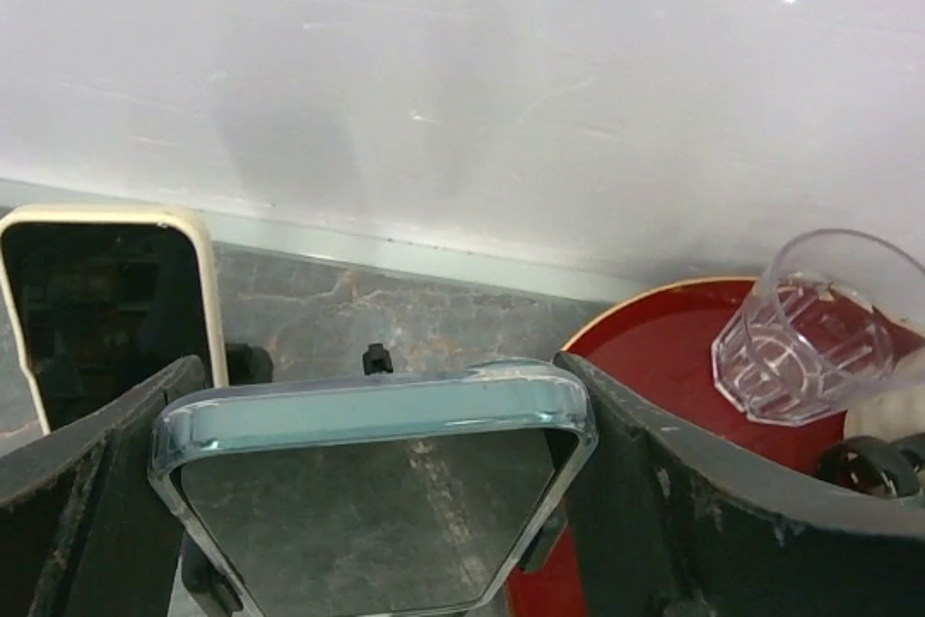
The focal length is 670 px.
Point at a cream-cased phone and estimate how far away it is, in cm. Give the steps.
Location: (105, 306)
Endpoints: (13, 326), (215, 276)
Size in pixels = sqrt((215 - 13)**2 + (326 - 276)**2) = 208 px
Real size ~ 7.9 cm
Depth = focal length * real size / size in pixels = 670 * 7.9 / 208 = 25.4 cm
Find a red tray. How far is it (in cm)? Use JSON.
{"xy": [655, 358], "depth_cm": 39.0}
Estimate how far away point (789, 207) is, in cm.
35.4
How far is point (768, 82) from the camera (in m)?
0.290
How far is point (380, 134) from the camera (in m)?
0.364
